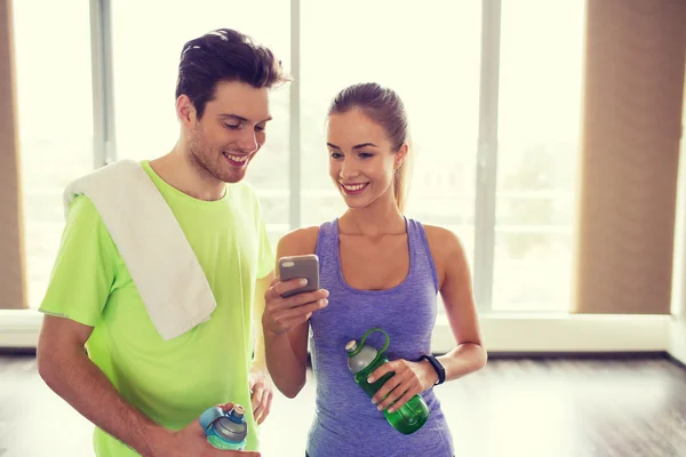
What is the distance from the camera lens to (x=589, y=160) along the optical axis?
353 centimetres

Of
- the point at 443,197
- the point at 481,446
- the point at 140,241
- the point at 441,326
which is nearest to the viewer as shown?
the point at 140,241

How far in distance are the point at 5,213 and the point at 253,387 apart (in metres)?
3.18

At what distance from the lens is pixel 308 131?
3.67 meters

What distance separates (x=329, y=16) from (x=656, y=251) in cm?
269

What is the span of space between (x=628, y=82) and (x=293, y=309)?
3369 mm

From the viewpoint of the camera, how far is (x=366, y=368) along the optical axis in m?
0.94

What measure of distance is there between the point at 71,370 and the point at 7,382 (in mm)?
2811

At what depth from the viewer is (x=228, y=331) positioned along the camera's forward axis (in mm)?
1058

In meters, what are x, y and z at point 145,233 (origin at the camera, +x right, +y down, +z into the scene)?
(-0.35, 0.01, 0.96)

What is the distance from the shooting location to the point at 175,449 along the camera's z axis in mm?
861

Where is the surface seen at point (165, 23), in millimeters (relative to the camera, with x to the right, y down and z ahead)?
(-1253, -1447, 3805)

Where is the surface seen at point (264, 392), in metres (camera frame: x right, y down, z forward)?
(-0.17, 0.36, 1.19)

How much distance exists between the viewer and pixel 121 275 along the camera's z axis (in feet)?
3.12

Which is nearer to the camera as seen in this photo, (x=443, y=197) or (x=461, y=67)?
(x=461, y=67)

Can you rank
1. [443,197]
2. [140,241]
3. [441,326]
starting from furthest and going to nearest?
[443,197], [441,326], [140,241]

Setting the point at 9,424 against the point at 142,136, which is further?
the point at 142,136

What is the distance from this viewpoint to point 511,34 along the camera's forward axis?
360 cm

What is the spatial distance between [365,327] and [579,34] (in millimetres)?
3235

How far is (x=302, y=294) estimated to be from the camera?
92cm

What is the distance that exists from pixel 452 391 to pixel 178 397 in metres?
2.33

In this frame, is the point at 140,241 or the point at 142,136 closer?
the point at 140,241

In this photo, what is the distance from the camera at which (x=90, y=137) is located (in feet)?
11.9
